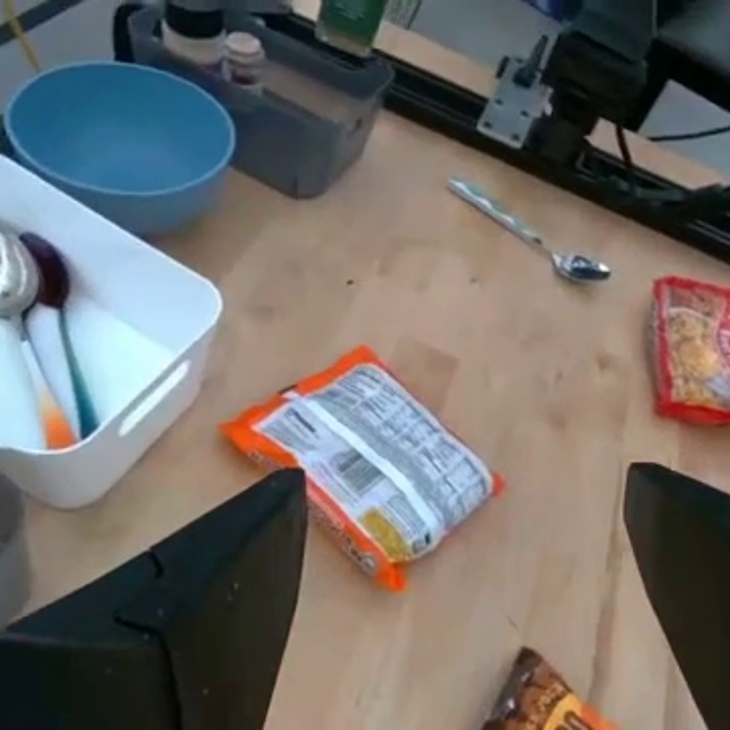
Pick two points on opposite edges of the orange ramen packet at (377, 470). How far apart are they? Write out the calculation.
Physical span ≈ 13.8 cm
Opposite edges: (292, 387), (444, 536)
Span in the image = √((444 − 292)² + (536 − 387)²) = 213 px
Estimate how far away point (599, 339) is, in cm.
56.2
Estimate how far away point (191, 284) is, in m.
0.386
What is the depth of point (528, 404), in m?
0.498
